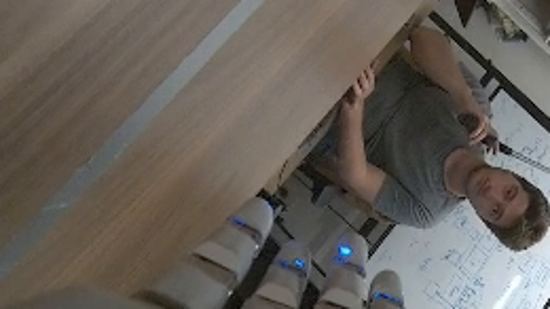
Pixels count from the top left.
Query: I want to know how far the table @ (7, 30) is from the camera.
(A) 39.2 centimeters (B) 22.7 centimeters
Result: B
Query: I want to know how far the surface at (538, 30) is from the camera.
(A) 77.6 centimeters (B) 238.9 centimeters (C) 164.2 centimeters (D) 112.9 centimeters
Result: B
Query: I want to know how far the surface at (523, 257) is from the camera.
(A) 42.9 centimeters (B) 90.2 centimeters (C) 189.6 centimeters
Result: C
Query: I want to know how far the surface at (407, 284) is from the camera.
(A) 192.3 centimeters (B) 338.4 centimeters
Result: A
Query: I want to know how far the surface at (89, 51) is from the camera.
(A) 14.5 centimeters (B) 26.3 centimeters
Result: B
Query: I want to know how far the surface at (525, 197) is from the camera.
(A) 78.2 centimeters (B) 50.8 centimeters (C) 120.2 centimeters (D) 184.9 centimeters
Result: C
